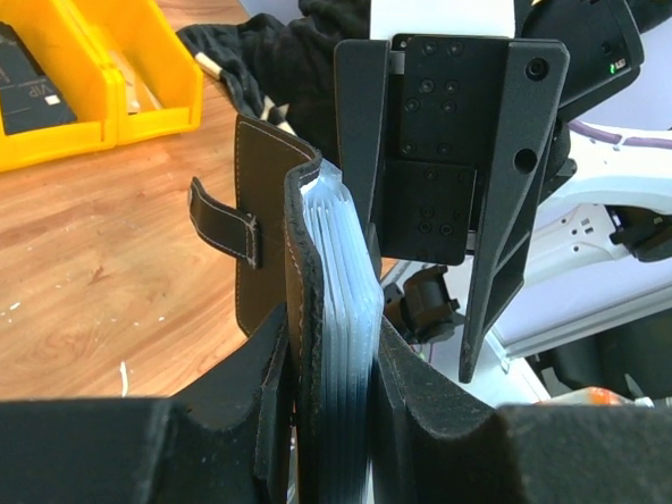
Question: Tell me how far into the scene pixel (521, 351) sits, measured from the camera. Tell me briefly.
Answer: Pixel (521, 351) appears at a camera distance of 0.955m.

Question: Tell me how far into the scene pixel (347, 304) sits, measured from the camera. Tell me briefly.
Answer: Pixel (347, 304) appears at a camera distance of 0.095m.

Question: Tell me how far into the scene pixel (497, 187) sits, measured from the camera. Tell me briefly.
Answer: Pixel (497, 187) appears at a camera distance of 0.179m.

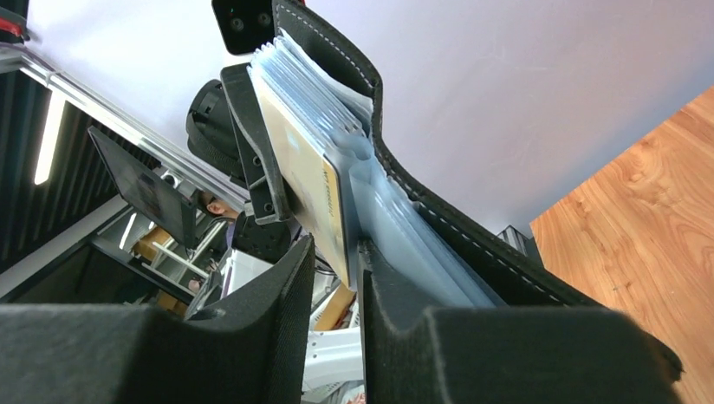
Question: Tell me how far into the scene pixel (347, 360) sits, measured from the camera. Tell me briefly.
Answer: Pixel (347, 360) appears at a camera distance of 0.447m.

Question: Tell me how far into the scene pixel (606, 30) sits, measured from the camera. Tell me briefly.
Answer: Pixel (606, 30) appears at a camera distance of 0.513m.

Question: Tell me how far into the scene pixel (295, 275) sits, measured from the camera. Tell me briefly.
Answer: Pixel (295, 275) appears at a camera distance of 0.105m.

